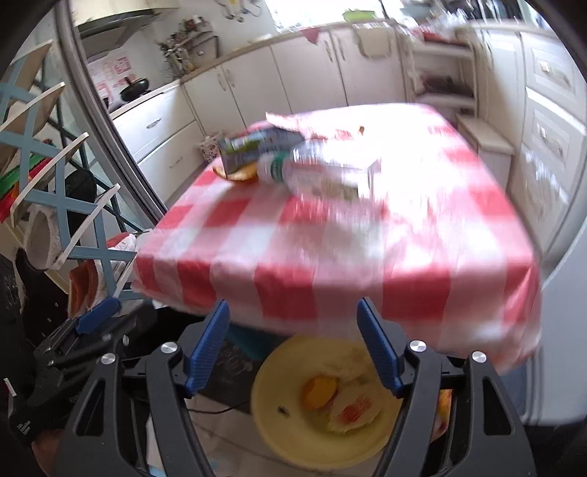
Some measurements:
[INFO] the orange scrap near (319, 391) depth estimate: 42.6 centimetres
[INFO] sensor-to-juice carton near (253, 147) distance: 28.5 centimetres
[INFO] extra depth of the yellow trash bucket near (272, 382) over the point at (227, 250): 7.9 centimetres
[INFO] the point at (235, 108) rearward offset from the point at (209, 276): 110.3 centimetres
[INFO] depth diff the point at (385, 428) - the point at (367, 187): 4.2 centimetres
